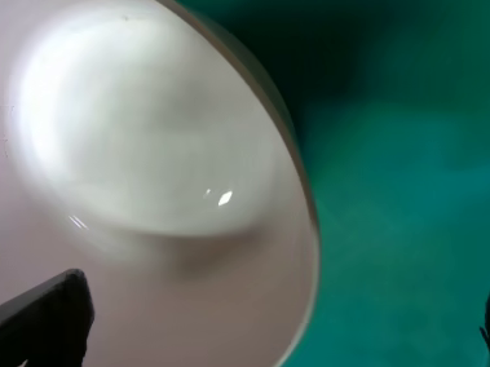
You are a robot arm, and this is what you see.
How far away is the white bowl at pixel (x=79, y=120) from the hand's fingertips? Use centimetres.
=> 8.2
